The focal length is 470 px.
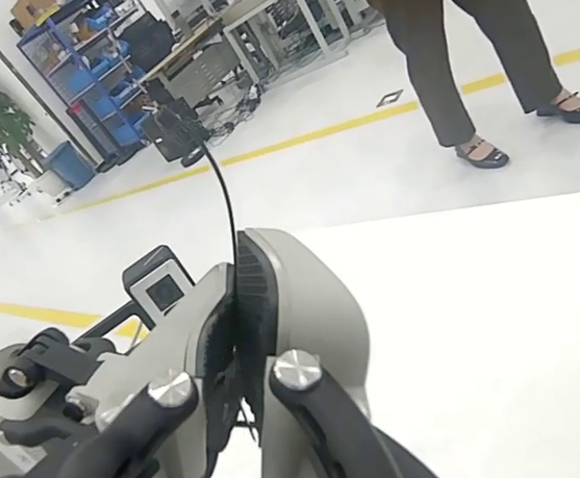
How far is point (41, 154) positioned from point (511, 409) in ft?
18.190

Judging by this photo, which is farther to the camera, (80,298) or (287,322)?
(80,298)

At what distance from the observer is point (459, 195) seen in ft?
5.497

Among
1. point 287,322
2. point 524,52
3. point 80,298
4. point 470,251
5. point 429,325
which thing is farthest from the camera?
point 80,298

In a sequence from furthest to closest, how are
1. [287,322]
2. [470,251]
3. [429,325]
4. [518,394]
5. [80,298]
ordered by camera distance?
[80,298] > [470,251] > [429,325] > [518,394] > [287,322]

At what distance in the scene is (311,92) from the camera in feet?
11.162

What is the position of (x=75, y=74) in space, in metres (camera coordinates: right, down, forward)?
(-2.185, -1.649, 4.485)

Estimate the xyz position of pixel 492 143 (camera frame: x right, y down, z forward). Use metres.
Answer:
(0.712, -0.341, 1.804)

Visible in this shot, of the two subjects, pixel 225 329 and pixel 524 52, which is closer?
pixel 225 329

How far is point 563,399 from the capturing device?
0.306 m

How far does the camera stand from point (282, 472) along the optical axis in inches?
3.57

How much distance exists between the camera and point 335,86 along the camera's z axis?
322.6 centimetres

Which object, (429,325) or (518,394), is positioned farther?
(429,325)

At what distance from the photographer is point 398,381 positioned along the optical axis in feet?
1.219

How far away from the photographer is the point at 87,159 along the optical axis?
4.872 metres

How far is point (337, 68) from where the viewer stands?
11.438 feet

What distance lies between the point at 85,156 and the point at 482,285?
5.151m

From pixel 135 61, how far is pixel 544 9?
3247 millimetres

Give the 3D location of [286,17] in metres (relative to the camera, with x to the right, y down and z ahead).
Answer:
(-0.065, -1.872, 4.043)

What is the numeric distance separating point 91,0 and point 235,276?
5.270 meters

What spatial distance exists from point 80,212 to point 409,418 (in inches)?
176.41

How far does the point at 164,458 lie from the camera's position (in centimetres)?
8.0

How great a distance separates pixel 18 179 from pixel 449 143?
5182mm
